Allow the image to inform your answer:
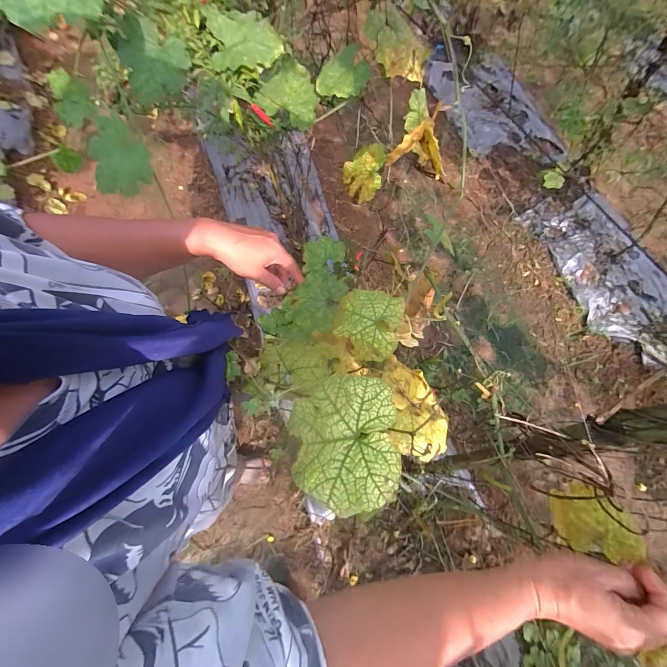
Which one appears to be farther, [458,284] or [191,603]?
[458,284]

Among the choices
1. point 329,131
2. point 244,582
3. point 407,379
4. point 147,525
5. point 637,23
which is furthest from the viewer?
point 329,131

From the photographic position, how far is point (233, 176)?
1554 mm

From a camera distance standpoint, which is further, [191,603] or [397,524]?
[397,524]

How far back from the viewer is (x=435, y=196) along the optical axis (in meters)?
1.774

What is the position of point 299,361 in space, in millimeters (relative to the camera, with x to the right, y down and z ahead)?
(-54, 44, 508)

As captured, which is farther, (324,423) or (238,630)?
(324,423)

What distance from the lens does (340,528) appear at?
1.133 m

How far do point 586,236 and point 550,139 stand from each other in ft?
2.264

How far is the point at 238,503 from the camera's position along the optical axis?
1.214 metres

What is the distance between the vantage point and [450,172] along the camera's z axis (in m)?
1.867

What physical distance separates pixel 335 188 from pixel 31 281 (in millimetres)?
1743

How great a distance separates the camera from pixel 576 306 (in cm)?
153.5

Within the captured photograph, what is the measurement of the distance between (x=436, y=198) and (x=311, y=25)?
1250 mm

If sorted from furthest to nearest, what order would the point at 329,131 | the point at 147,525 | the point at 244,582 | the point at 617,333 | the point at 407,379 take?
the point at 329,131 → the point at 617,333 → the point at 407,379 → the point at 244,582 → the point at 147,525

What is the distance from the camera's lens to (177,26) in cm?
45.3

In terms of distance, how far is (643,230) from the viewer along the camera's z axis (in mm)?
1456

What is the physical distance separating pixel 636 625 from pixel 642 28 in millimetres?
1712

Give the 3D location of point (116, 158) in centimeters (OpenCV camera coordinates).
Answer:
(-29.4, -23.7, 43.4)

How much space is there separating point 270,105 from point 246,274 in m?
0.342

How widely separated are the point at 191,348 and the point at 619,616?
0.444 m

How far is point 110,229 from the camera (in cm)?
36.7

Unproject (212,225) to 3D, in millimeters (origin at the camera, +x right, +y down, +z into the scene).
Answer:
(-149, -133, 395)
